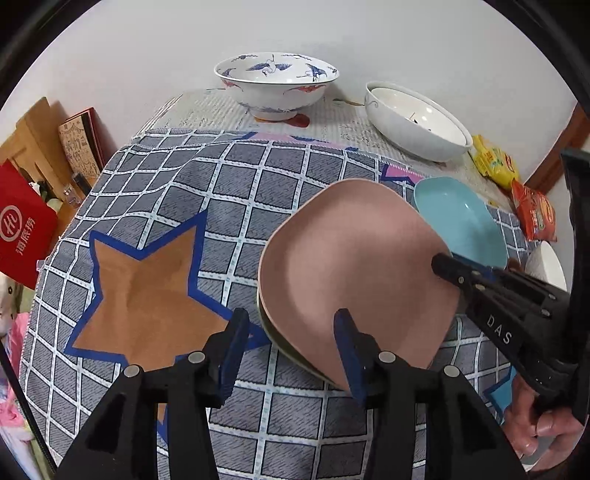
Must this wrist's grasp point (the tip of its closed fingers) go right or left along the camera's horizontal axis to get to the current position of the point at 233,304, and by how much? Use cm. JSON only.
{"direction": "left", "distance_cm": 4.3}

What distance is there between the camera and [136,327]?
14.4cm

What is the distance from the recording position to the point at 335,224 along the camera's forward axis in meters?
0.170

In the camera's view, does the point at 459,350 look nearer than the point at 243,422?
No

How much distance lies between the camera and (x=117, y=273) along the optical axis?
0.151 meters

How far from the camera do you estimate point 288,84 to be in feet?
0.672

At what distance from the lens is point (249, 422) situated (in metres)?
0.129

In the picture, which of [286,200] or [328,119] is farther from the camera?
[328,119]

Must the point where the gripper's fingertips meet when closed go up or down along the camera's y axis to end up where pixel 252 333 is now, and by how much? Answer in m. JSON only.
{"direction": "down", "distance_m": 0.021}

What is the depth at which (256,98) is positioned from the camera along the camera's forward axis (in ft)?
0.749

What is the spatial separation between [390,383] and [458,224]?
10.47 inches

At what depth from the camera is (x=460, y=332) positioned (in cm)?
16.2

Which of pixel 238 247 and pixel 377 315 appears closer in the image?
pixel 377 315

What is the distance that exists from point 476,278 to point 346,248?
0.329ft

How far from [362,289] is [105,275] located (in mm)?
215

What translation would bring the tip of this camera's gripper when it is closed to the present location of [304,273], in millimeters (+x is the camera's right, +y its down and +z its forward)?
(9, -23, 25)

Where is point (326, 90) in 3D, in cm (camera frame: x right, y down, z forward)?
(6.8, -31.8, 34.6)

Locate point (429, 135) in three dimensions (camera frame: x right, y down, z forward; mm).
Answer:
(175, -154, 219)

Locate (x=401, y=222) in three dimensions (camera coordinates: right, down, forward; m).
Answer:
(0.092, -0.028, 0.171)

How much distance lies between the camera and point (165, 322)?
151 millimetres

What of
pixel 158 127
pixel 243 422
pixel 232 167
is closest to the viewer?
pixel 243 422

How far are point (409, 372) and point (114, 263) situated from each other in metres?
0.216

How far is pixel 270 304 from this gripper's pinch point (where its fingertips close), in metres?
0.014

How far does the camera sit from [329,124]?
0.991ft

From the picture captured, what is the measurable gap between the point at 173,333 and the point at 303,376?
0.336 feet

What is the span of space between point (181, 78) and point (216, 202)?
0.369m

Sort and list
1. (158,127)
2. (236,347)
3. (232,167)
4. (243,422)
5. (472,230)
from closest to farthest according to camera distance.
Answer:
(236,347) < (243,422) < (232,167) < (472,230) < (158,127)
